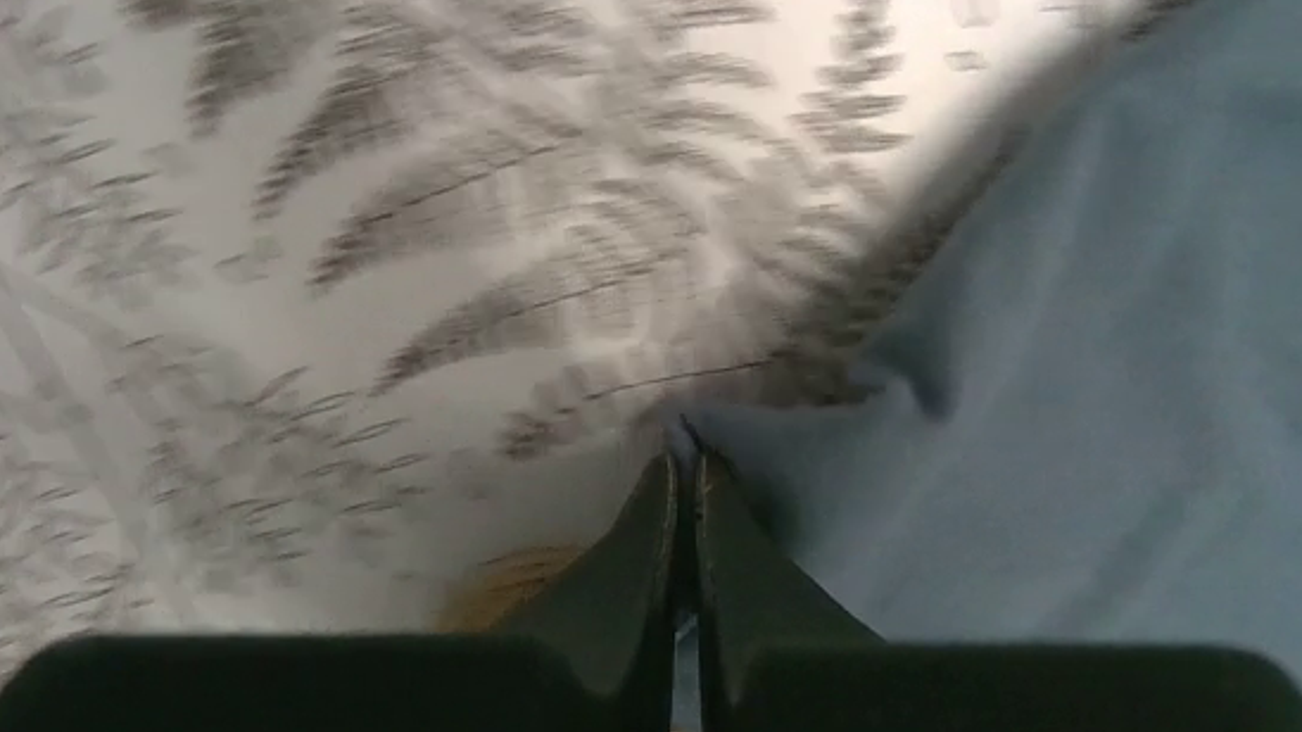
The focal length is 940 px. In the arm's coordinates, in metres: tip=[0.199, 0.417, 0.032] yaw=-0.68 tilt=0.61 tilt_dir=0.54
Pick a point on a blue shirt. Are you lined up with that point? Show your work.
Blue shirt: at (1172, 303)
Where the gripper would land if lowered straight down: (677, 458)
Error right in the picture ~ 0.090 m
Error up in the picture ~ 0.022 m
Picture right, in the arm's axes = (cos(yaw), sin(yaw)) = (cos(-0.68), sin(-0.68)) = (0.778, -0.629)
Picture up, in the arm's axes = (-sin(yaw), cos(yaw)) = (0.629, 0.778)
Move = error right * picture right + error up * picture up = 0.090 * (0.778, -0.629) + 0.022 * (0.629, 0.778) = (0.084, -0.039) m
Goal = tip + move = (0.199, 0.417) + (0.084, -0.039) = (0.283, 0.378) m
Length of the move = sqrt(0.084**2 + (-0.039)**2) = 0.093 m
Lined up (within 0.02 m)? 0.093 >= 0.02, so no
